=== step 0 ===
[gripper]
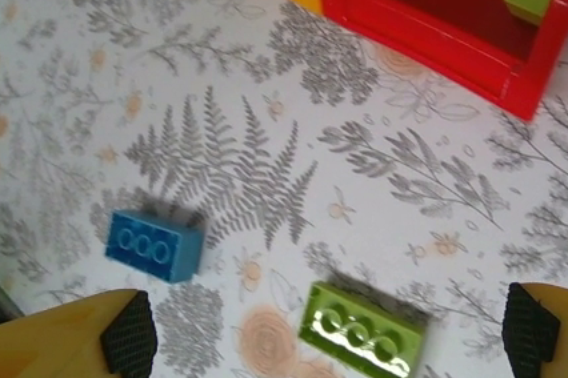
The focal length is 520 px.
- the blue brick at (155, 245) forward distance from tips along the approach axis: 7.5in
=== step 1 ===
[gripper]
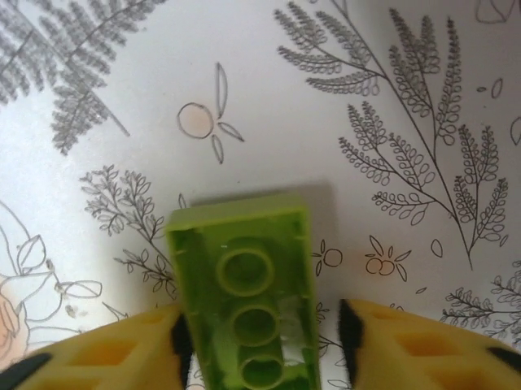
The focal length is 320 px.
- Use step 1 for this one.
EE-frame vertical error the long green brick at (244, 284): Up 0.8in
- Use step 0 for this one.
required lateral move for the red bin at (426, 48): Right
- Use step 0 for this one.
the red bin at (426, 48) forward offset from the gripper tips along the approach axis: 6.4in
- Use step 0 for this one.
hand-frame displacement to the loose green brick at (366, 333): Right 0.9in / down 5.6in / forward 4.8in
